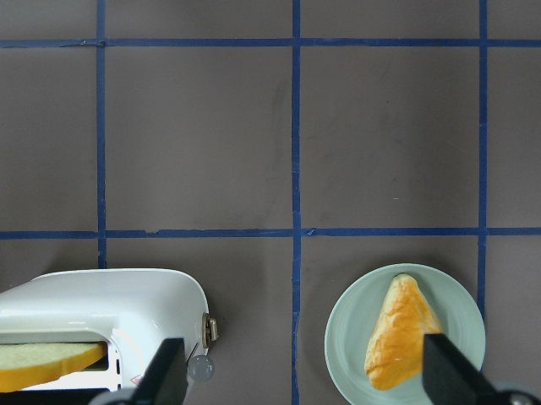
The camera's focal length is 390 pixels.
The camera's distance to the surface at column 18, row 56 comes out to 48.0 cm.
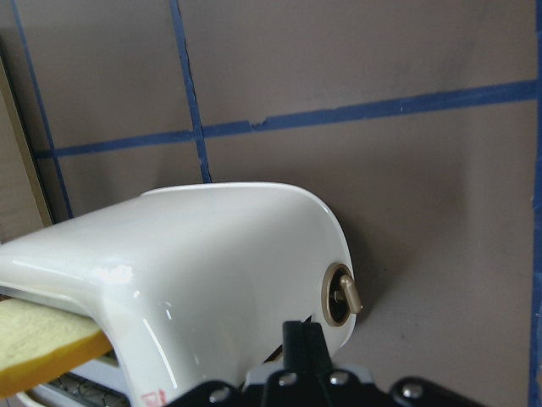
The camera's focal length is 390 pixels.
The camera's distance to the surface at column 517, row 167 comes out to 21.1 cm.
